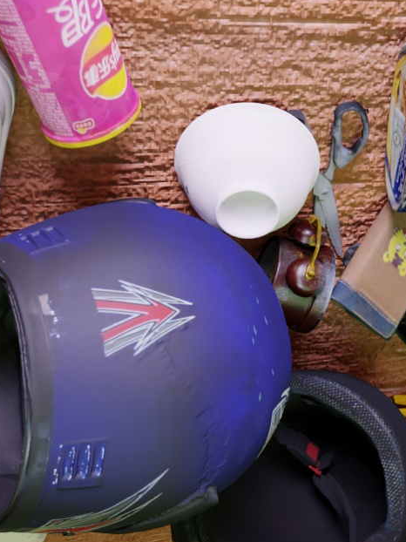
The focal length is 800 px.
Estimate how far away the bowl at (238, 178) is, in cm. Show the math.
Endpoints: (174, 164), (320, 164)
True size ≈ 11.5 cm
Size in pixels = 320 - 174 = 146 px
Depth = focal length * true size / size in pixels = 800 * 11.5 / 146 = 63.0 cm
